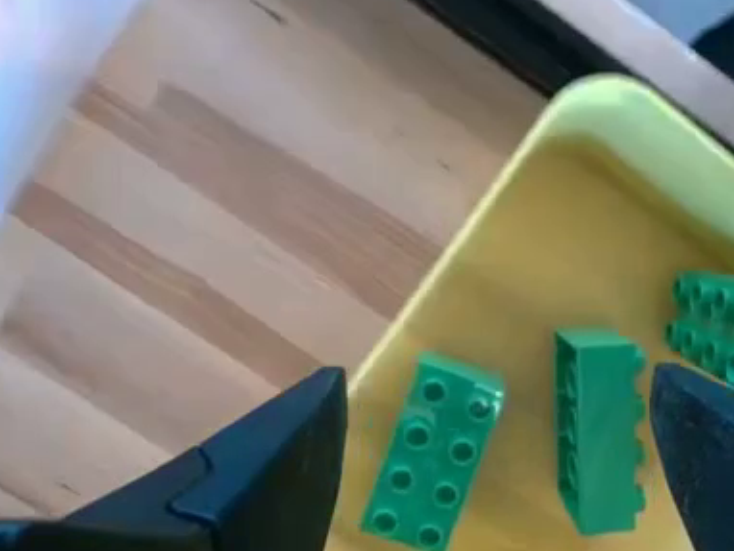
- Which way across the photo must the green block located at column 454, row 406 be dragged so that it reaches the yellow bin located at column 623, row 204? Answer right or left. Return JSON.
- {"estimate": "right"}
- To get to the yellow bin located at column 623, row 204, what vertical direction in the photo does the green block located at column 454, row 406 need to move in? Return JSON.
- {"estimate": "up"}
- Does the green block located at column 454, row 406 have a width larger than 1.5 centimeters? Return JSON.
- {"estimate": true}
